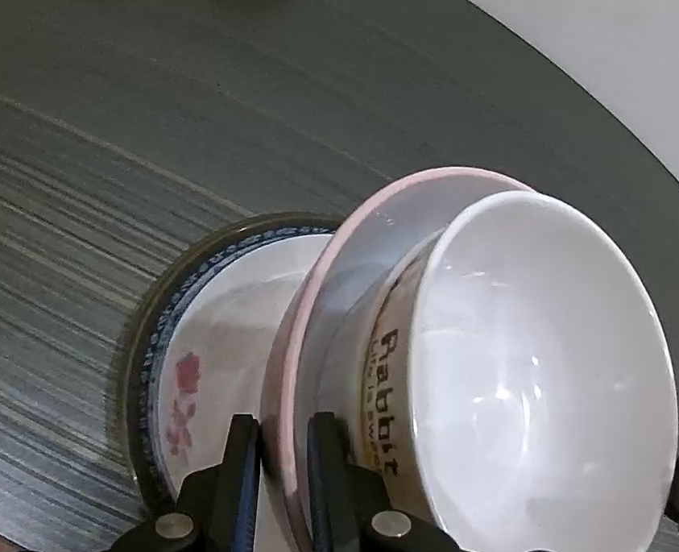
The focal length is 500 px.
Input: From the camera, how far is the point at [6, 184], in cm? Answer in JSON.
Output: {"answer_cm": 20}
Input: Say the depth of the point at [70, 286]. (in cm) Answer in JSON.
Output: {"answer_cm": 21}
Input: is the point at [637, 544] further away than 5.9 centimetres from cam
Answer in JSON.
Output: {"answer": true}
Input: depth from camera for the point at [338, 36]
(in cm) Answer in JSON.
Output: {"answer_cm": 35}
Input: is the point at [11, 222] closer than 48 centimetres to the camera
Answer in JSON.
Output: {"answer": true}
